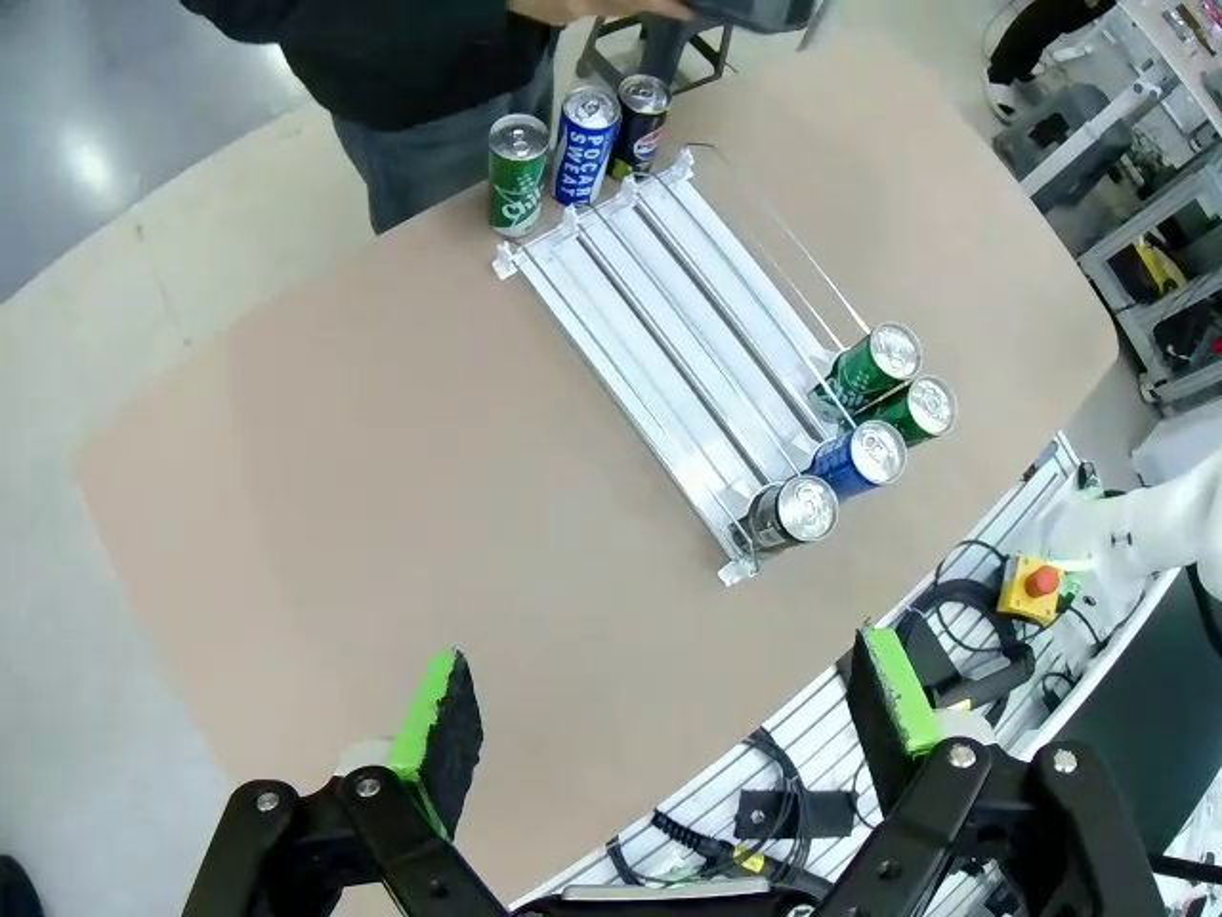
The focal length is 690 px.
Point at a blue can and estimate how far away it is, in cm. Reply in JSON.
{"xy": [867, 457], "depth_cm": 52.1}
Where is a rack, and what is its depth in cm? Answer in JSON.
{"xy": [694, 339], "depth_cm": 66.5}
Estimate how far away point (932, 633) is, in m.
0.793
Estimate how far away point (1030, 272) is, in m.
0.783
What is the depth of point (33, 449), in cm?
129.7
